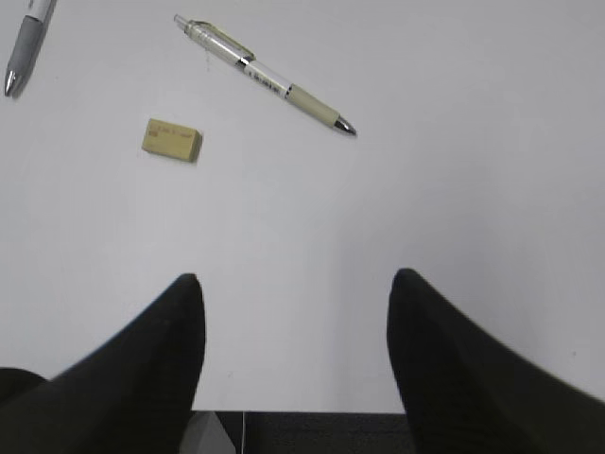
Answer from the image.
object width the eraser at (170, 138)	0.02 m
